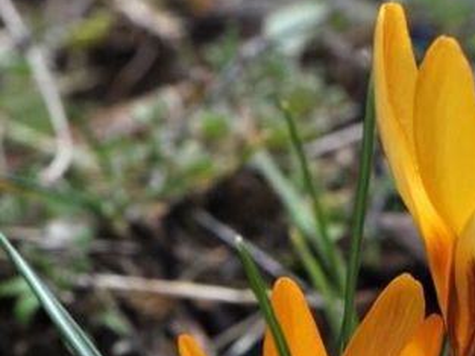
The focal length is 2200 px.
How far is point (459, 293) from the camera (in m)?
0.22
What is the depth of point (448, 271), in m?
0.22
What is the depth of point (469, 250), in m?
0.21
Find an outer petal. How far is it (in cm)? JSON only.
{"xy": [401, 134], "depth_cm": 21.6}
